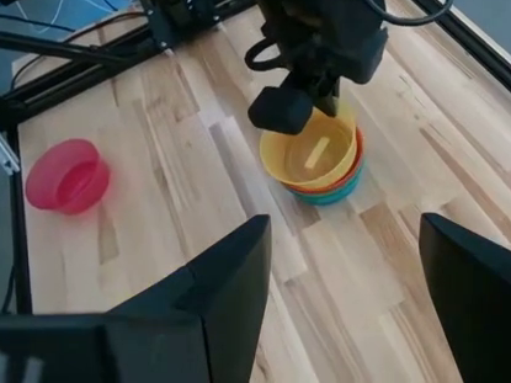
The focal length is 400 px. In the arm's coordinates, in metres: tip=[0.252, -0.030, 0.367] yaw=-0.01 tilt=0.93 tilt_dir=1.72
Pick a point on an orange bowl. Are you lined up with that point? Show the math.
Orange bowl: at (339, 184)
Spot straight below the gripper: (398, 364)
Offset right in the image: about -0.049 m
Offset up in the image: about 0.194 m
Image right, in the arm's axes = (cos(yaw), sin(yaw)) = (cos(-0.01), sin(-0.01)) = (1.000, -0.010)
Image up, in the arm's axes = (-sin(yaw), cos(yaw)) = (0.010, 1.000)
Move = offset right * image right + offset up * image up = -0.049 * (1.000, -0.010) + 0.194 * (0.010, 1.000) = (-0.047, 0.194) m
Target = tip + move = (0.252, -0.030) + (-0.047, 0.194) = (0.205, 0.164) m
Length of the move = sqrt((-0.047)^2 + 0.194^2) = 0.200 m
Lined up (within 0.02 m)? 0.200 >= 0.02, so no
